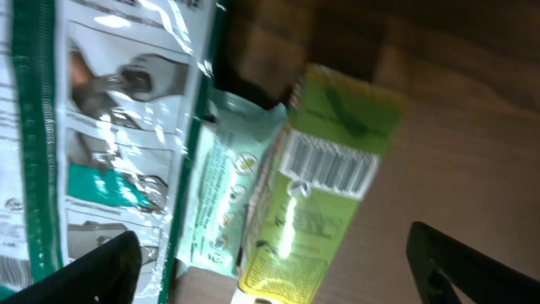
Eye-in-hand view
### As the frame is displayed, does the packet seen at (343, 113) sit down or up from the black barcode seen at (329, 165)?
Up

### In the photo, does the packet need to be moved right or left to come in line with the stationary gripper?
Left

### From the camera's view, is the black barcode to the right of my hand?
Yes

